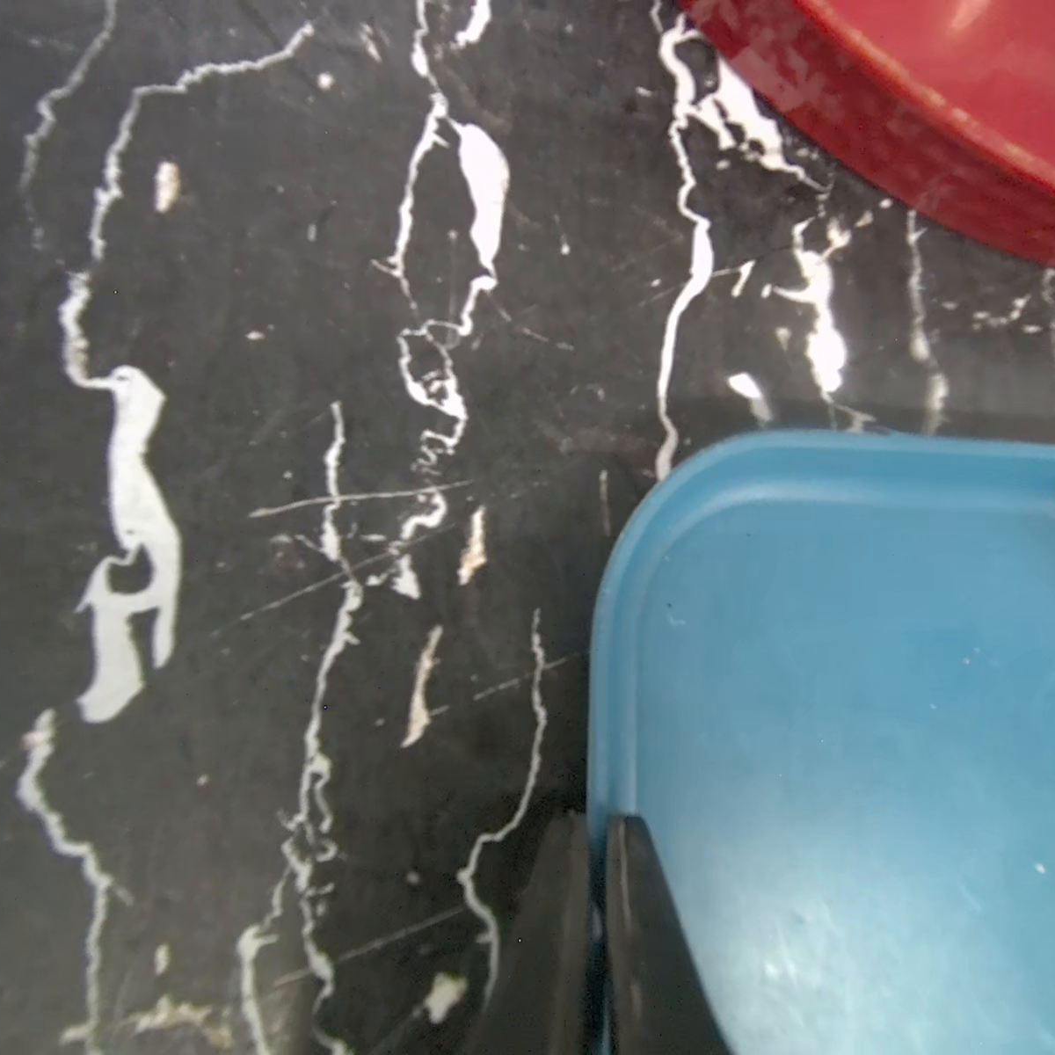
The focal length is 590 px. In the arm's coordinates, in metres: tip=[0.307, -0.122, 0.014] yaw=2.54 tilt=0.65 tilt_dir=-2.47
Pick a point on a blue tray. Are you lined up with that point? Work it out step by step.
Blue tray: at (963, 640)
Spot straight below the gripper: (594, 833)
Offset right in the picture: about 0.068 m
Offset up in the picture: about 0.031 m
Picture right, in the arm's axes = (cos(yaw), sin(yaw)) = (cos(2.54), sin(2.54)) = (-0.824, 0.566)
Picture up, in the arm's axes = (-sin(yaw), cos(yaw)) = (-0.566, -0.824)
Move = offset right * picture right + offset up * picture up = 0.068 * (-0.824, 0.566) + 0.031 * (-0.566, -0.824) = (-0.074, 0.013) m
Goal = tip + move = (0.307, -0.122) + (-0.074, 0.013) = (0.233, -0.109) m
Distance to move = sqrt((-0.074)^2 + 0.013^2) = 0.075 m
Lined up (within 0.02 m)? 0.075 >= 0.02, so no
